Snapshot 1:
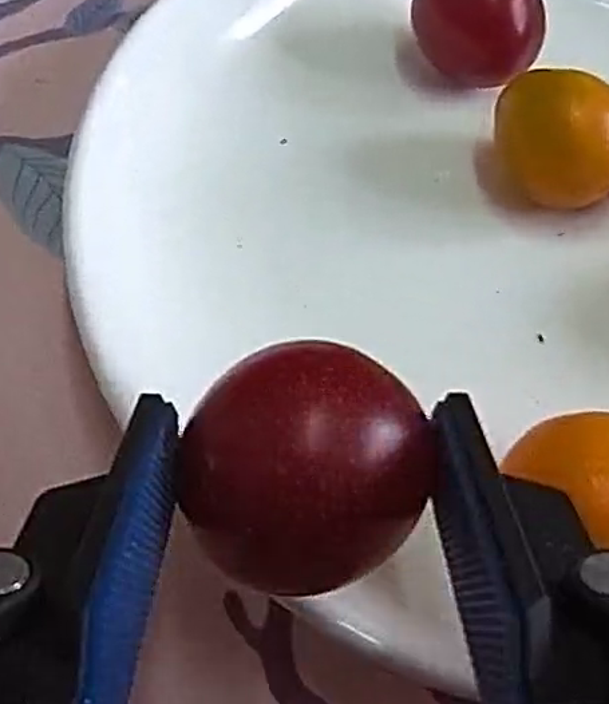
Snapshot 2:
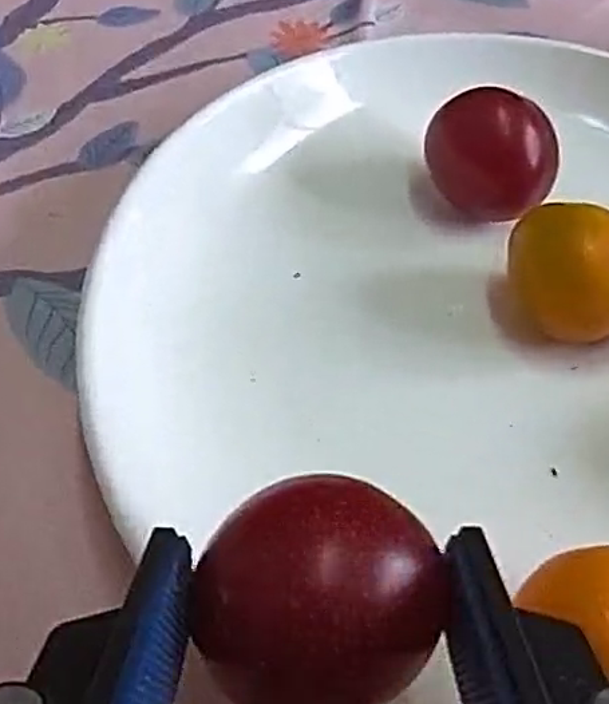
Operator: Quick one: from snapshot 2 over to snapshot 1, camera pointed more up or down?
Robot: down
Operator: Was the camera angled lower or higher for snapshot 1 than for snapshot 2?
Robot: lower
